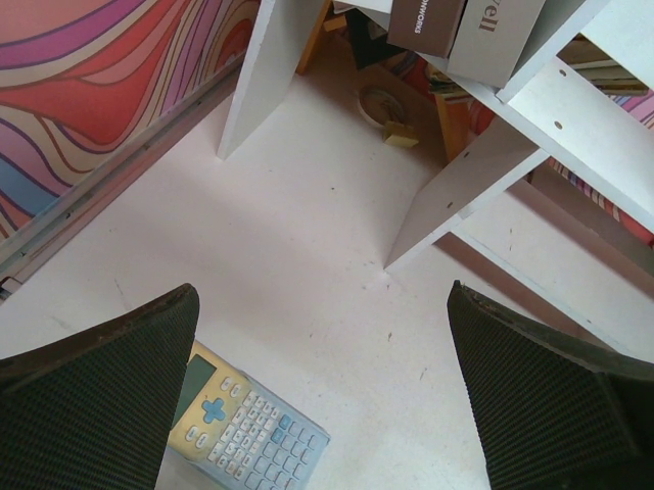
- Compared to pixel (148, 474), how much farther from the lens is pixel (27, 25)?
- 17.0 cm.
- Compared to pixel (60, 327), how much farther from the lens is pixel (309, 248)?
- 13.8 cm.
- What's the camera's distance to pixel (193, 49)?
- 50.4 cm.
- Camera distance of pixel (404, 412)?
- 42.2 cm.
- Would you say pixel (633, 305) sits under 20 cm away from the camera? True or false?
- False.
- Measure how far pixel (404, 412) and pixel (193, 49) are from each other.
- 50.0 cm.
